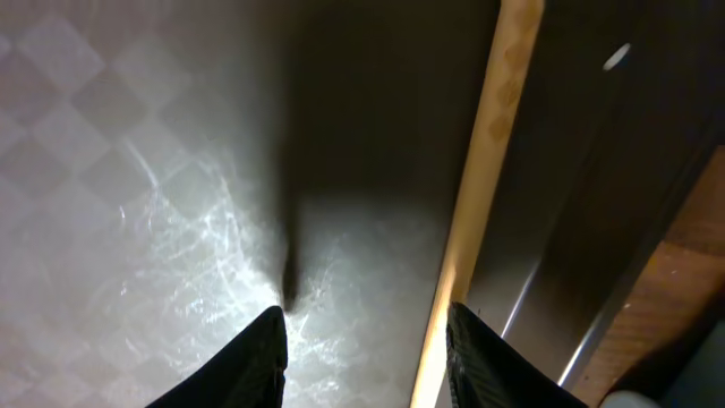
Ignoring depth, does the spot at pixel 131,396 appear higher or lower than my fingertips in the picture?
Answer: In the picture, the spot at pixel 131,396 appears lower than the fingertips.
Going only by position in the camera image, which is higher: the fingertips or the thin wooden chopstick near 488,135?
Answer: In the camera image, the thin wooden chopstick near 488,135 appears higher than the fingertips.
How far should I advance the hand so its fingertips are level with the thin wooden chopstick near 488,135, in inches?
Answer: Around 0.4in to go.
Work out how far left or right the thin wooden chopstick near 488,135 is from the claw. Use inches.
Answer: Around 1.2in to the right.
